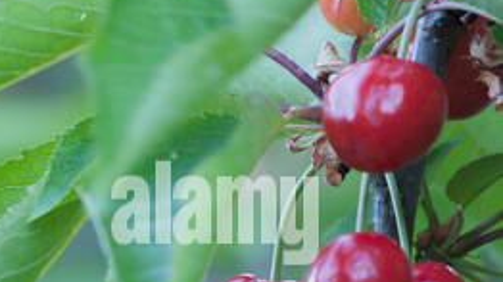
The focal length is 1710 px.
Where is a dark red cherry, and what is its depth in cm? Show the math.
Pixel: (384, 114)
Edges: (329, 139), (444, 87)
Apparent size = sqrt((444 - 329)^2 + (139 - 87)^2) = 126 px
Actual size ≈ 2.1 cm
Distance from the camera = focal length * actual size / apparent size = 1710 * 2.1 / 126 = 28.5 cm
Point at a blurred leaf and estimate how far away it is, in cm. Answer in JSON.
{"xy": [196, 56], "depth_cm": 25.2}
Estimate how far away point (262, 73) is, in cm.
33.9
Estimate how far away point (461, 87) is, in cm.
32.5
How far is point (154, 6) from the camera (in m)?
0.26
